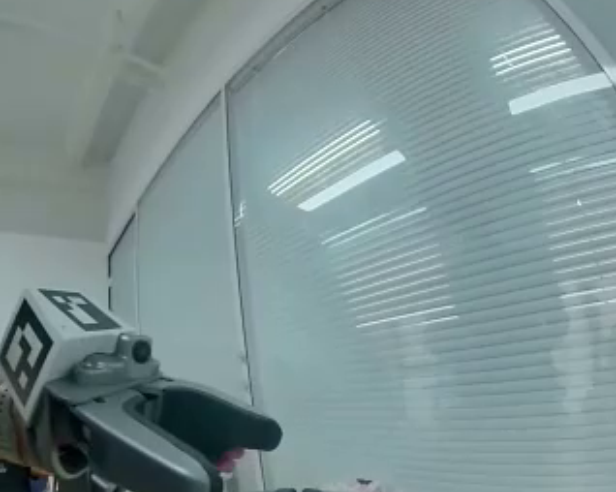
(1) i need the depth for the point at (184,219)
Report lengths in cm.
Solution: 137.5 cm
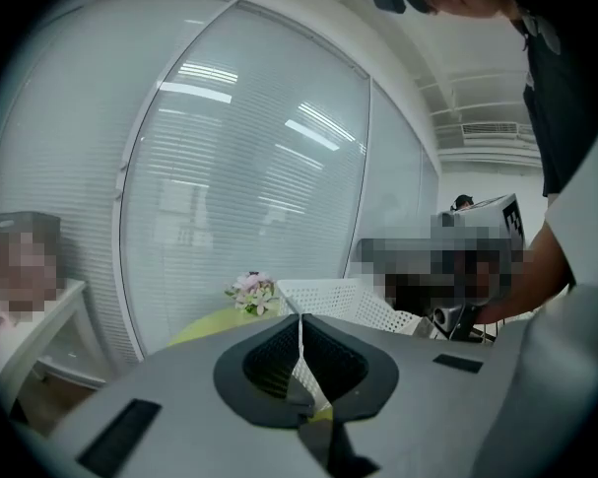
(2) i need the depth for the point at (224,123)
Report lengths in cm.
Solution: 45.1 cm
